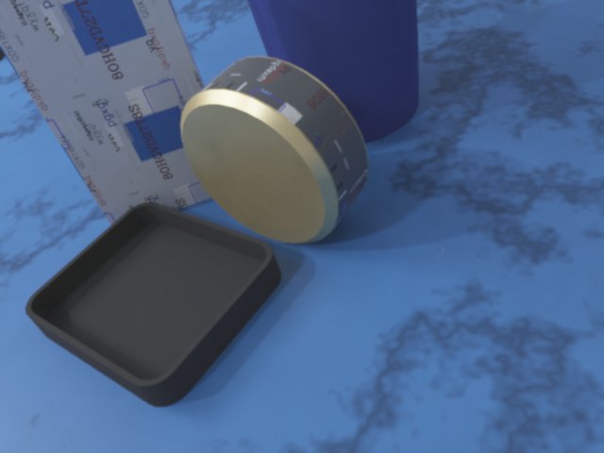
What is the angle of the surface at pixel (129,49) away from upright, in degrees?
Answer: 0
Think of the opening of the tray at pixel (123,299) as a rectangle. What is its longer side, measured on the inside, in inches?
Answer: 4
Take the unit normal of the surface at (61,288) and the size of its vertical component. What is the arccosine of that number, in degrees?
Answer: 90
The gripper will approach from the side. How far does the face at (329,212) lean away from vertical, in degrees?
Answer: 11
